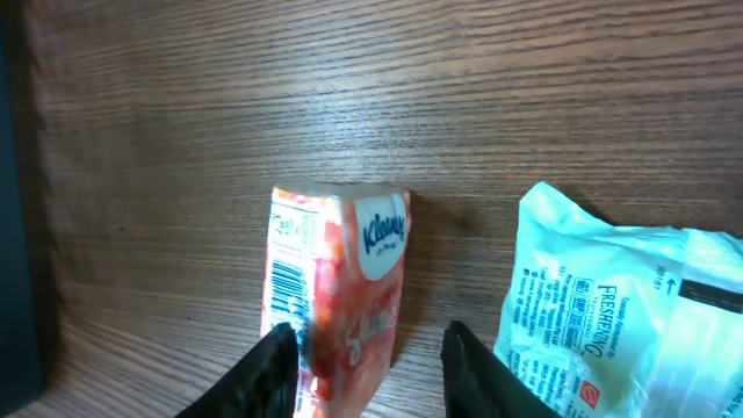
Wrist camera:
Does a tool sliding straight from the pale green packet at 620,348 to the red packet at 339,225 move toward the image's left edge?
yes
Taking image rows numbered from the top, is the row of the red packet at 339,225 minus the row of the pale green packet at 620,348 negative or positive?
negative
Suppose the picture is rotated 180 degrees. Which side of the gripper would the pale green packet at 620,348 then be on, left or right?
left
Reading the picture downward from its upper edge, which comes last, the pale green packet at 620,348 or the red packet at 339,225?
the pale green packet
